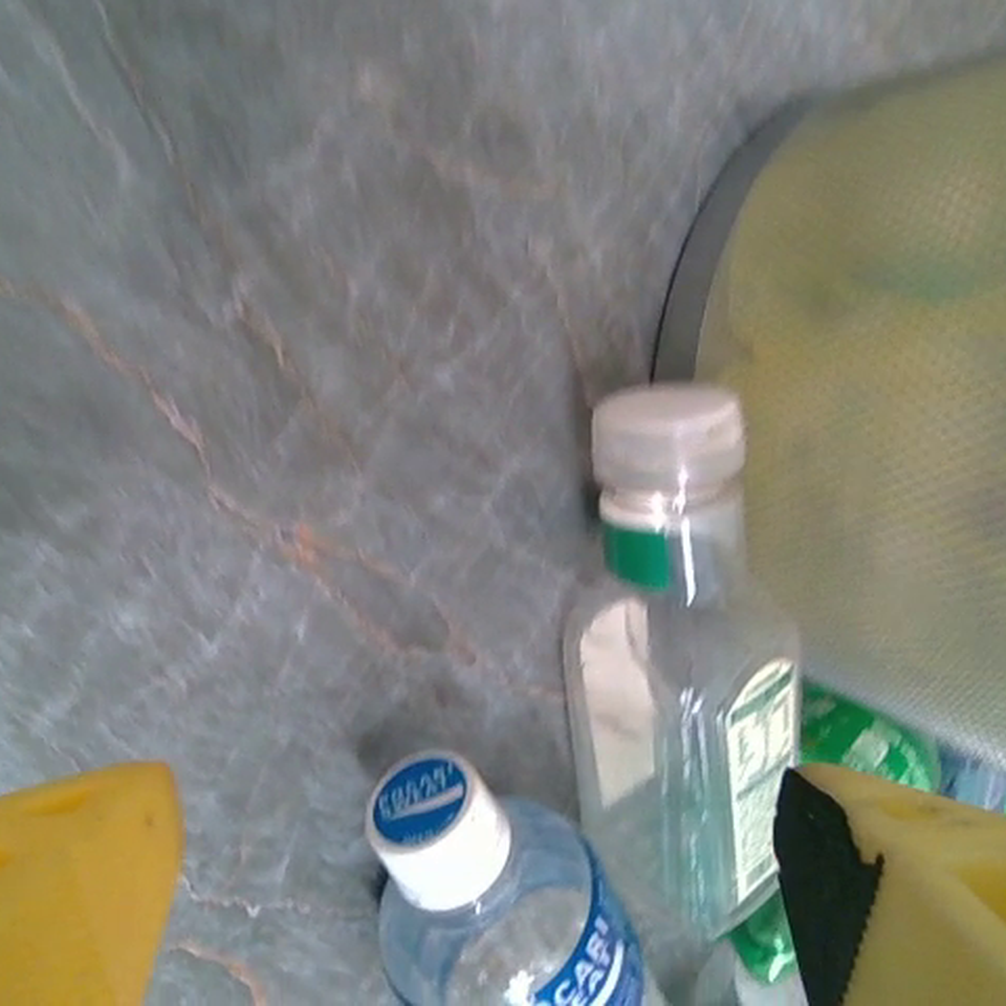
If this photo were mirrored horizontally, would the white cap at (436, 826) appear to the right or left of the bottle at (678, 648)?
right
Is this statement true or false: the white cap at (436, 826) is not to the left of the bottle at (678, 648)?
false
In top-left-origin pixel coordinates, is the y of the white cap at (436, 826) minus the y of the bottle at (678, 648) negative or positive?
positive
